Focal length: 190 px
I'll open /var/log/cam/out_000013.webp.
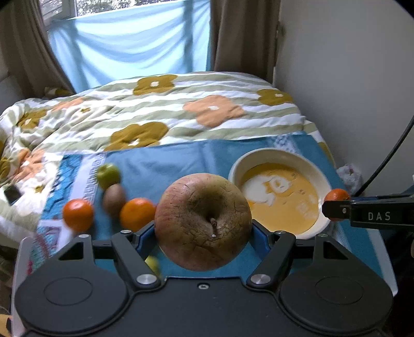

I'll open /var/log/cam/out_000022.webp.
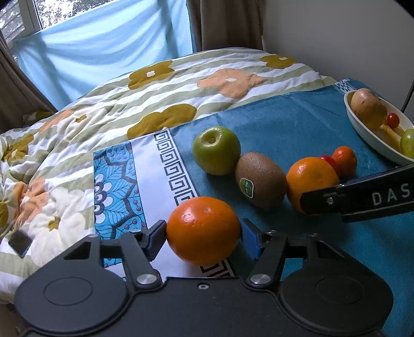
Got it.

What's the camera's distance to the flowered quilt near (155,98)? 75.5 centimeters
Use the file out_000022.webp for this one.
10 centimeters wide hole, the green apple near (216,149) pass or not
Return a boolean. True
